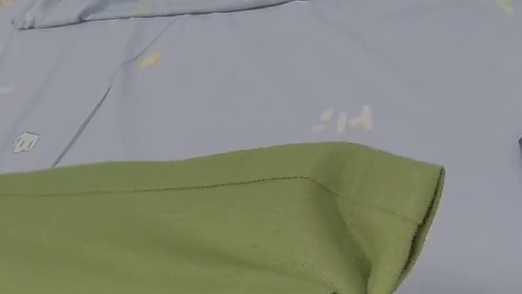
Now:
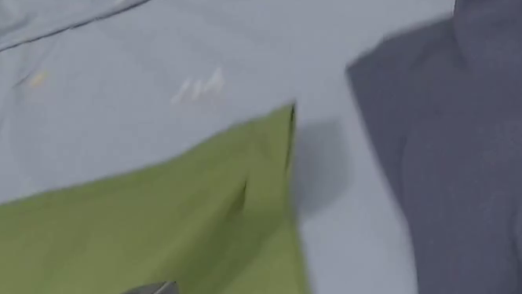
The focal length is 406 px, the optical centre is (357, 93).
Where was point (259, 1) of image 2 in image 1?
[409, 35]
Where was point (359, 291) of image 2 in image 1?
out of view
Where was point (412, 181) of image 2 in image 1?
out of view
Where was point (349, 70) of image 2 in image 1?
out of view
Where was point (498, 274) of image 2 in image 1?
out of view
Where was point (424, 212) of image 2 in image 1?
out of view
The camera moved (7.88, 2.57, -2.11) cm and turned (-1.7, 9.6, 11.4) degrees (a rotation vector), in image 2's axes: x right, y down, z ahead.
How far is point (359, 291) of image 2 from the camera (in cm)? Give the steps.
Match in image 1: out of view, so can't triangulate
Depth by eye ≈ 20.2 cm
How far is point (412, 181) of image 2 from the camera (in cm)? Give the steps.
Match in image 1: out of view, so can't triangulate
Depth by eye ≈ 23.3 cm
